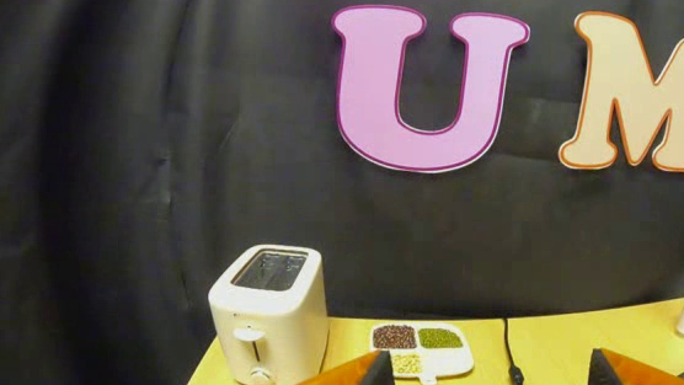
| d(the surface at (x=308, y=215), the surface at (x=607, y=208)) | 51.8 cm. |
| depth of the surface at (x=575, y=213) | 57.8 cm. |
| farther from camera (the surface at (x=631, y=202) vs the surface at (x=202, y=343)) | The surface at (x=202, y=343). |
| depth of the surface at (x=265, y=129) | 62.8 cm. |
